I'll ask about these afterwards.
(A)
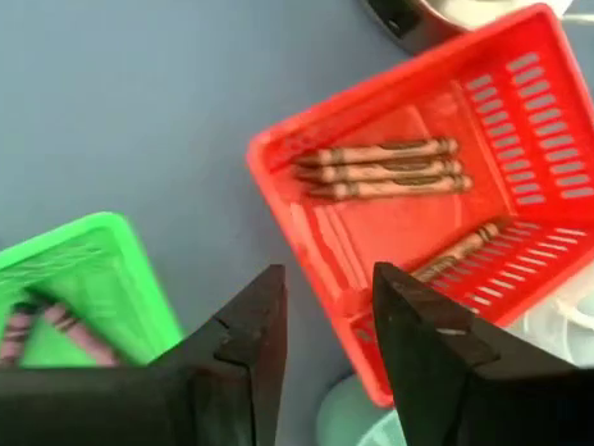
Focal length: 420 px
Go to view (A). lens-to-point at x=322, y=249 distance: 8.1 in
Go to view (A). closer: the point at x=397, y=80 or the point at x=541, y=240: the point at x=397, y=80
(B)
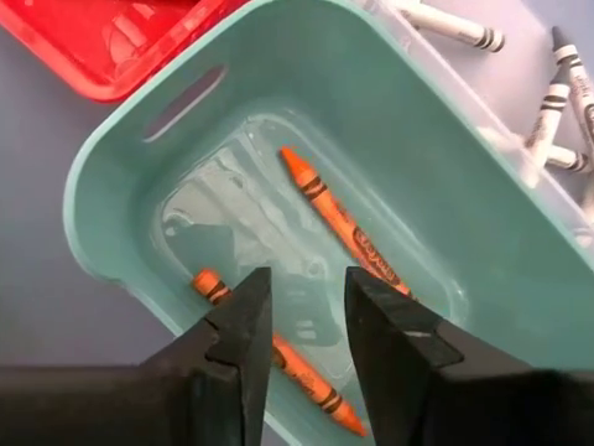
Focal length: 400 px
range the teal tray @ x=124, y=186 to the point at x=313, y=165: 3.0 in
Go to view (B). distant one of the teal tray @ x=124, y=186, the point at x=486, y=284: the point at x=486, y=284
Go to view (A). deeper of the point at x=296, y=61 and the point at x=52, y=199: the point at x=296, y=61
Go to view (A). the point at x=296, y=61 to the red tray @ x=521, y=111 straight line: 4.6 in
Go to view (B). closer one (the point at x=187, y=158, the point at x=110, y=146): the point at x=110, y=146
